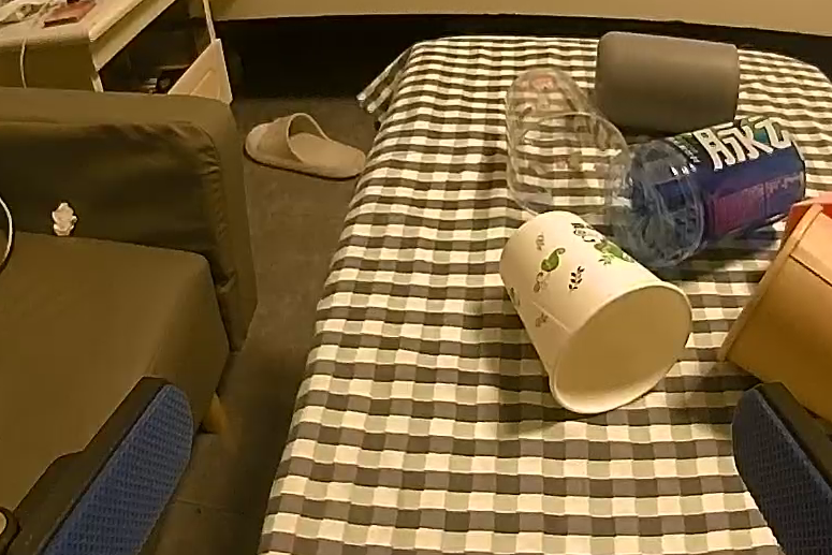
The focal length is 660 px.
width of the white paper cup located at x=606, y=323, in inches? 2.3 inches.
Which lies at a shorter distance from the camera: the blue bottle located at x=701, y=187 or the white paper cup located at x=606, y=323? The white paper cup.
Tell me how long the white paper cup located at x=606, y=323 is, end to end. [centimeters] 9.8 centimeters.
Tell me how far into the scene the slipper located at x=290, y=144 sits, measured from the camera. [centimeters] 133.1 centimeters.
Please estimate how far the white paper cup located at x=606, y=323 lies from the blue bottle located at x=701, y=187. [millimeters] 110 millimeters.
